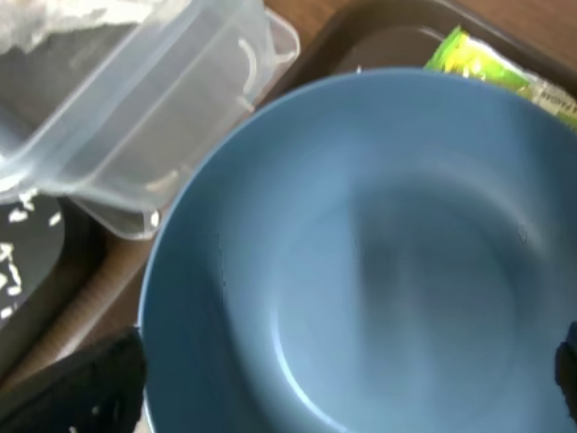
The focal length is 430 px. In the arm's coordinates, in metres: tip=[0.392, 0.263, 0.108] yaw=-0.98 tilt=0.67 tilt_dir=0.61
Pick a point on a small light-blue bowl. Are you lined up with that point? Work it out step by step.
Small light-blue bowl: at (403, 227)
Spot straight below the gripper: (349, 335)
Gap right in the picture ≈ 0.026 m
Gap up in the picture ≈ 0.052 m
Picture right, in the arm's axes = (cos(yaw), sin(yaw)) = (cos(-0.98), sin(-0.98)) = (0.557, -0.830)
Picture up, in the arm's axes = (-sin(yaw), cos(yaw)) = (0.830, 0.557)
Move = gap right * picture right + gap up * picture up = 0.026 * (0.557, -0.830) + 0.052 * (0.830, 0.557) = (0.058, 0.007) m
Target = tip + move = (0.392, 0.263) + (0.058, 0.007) = (0.450, 0.270) m
Distance to move = sqrt(0.058^2 + 0.007^2) = 0.058 m
Lined up (within 0.02 m)? 0.058 >= 0.02, so no
